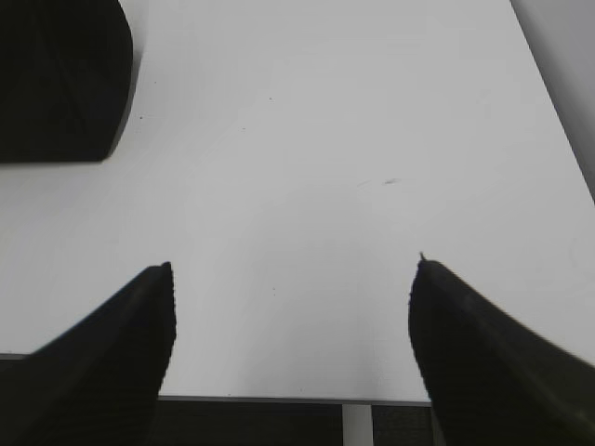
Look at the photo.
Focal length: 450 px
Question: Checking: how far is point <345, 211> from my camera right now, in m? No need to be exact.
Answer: 0.38 meters

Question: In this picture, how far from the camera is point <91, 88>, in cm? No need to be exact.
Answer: 38 centimeters

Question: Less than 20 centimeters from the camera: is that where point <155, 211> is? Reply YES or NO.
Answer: NO

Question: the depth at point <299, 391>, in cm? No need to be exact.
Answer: 30 centimeters

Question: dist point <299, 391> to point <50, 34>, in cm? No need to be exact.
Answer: 30 centimeters

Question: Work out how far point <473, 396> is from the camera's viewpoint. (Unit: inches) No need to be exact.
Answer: 3 inches

